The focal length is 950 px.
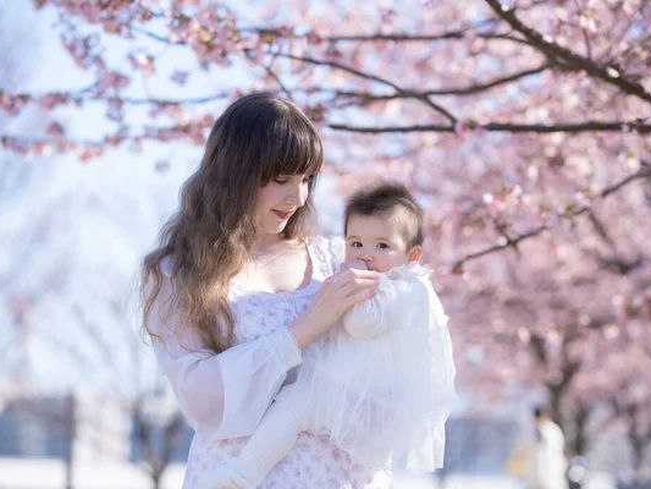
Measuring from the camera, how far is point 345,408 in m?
2.12

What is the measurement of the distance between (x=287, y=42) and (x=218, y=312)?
7.18ft

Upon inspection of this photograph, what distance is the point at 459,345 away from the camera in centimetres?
1299

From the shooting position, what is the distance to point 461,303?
30.1 feet

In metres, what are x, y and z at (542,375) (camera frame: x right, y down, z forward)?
(3.10, 1.87, 13.53)

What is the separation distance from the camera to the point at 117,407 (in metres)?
12.7

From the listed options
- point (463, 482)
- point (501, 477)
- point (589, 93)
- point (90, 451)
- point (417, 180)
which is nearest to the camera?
point (589, 93)

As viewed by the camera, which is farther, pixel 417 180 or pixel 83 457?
pixel 83 457

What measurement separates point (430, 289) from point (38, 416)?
11654 millimetres

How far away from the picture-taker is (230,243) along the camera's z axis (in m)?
2.29

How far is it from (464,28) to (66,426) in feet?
28.9

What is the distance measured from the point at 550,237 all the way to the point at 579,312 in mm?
4042

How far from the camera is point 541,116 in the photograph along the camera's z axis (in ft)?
19.6

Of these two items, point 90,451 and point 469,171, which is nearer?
point 469,171

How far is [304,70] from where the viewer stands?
4610 mm

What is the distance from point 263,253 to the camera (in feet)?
8.11

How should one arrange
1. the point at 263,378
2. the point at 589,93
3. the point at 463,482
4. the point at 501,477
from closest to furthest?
the point at 263,378 → the point at 589,93 → the point at 463,482 → the point at 501,477

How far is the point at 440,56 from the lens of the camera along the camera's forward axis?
25.5 ft

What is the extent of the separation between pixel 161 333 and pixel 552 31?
2.77 metres

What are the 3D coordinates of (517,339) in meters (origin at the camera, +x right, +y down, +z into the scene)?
(1.76, 0.87, 8.72)

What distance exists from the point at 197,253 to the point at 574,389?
51.9ft

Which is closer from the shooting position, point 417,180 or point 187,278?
point 187,278

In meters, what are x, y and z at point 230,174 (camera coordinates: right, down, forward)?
(-0.23, -0.17, 2.30)
